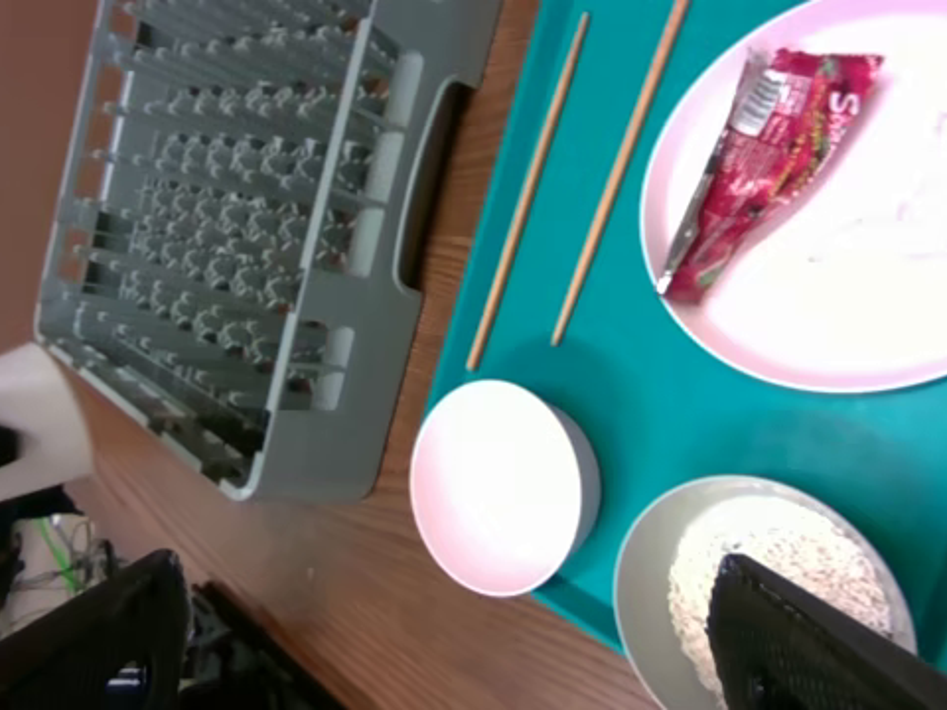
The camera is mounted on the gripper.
The white bowl seen at column 506, row 476, as compared with the plate seen at column 821, row 324, is found further to the left in the image.
Vertical direction of the plate seen at column 821, row 324 from the white bowl seen at column 506, row 476 in the frame: up
